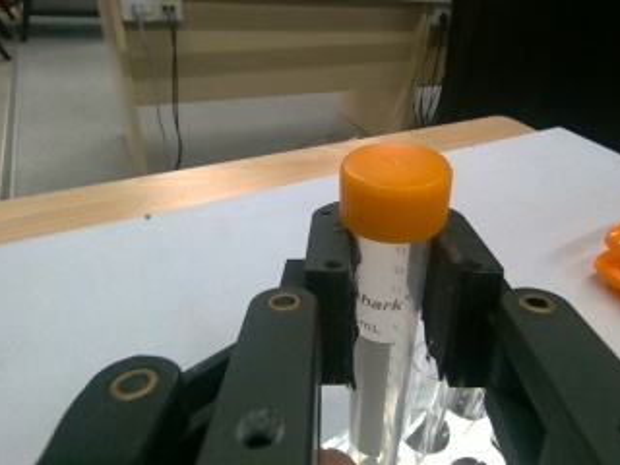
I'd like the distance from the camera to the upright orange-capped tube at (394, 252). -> 8.8 centimeters
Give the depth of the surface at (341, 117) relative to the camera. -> 234.8 centimeters
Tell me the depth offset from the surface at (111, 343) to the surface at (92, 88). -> 227.9 centimeters
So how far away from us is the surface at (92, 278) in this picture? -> 30.3 centimeters
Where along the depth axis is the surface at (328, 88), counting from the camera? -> 173.7 centimeters
